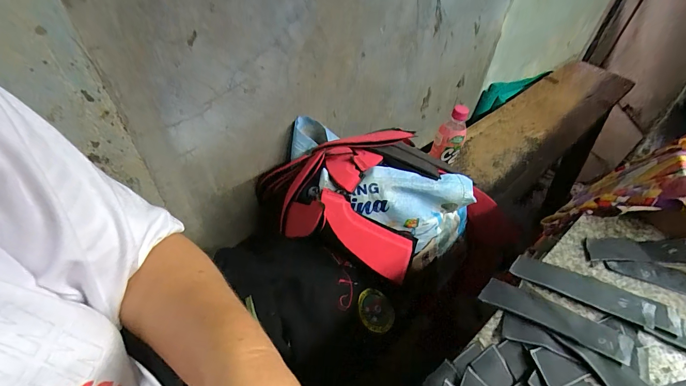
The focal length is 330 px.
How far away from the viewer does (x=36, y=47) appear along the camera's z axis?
12.70 inches

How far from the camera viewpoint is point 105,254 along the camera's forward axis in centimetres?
24.0

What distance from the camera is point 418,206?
0.520 m

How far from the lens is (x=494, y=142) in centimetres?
96.0

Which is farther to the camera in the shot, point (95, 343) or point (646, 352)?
point (646, 352)

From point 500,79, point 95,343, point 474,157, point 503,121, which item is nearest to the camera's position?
point 95,343

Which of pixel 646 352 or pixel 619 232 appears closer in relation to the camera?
pixel 646 352

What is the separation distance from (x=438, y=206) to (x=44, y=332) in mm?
479

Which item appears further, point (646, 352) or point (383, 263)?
point (383, 263)

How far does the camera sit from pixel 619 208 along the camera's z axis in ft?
1.215

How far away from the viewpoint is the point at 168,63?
1.475 ft

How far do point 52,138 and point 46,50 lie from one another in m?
0.184

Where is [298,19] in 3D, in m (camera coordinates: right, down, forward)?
(-0.074, -0.290, 0.556)

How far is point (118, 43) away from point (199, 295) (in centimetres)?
35.2

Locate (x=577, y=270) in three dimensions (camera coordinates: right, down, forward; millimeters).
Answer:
(236, 78, 335)

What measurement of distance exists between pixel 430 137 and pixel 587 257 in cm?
74.3

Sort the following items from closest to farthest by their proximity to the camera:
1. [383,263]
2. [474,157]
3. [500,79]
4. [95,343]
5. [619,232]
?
[95,343] < [619,232] < [383,263] < [474,157] < [500,79]

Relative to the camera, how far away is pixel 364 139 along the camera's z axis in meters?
0.599

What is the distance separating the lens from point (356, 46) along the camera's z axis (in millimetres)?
677

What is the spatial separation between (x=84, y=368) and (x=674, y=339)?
1.483 ft

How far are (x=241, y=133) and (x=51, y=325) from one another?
17.32 inches

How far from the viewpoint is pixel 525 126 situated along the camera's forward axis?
3.248 feet

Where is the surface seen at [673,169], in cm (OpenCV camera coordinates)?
(35.9, -2.6, 36.2)
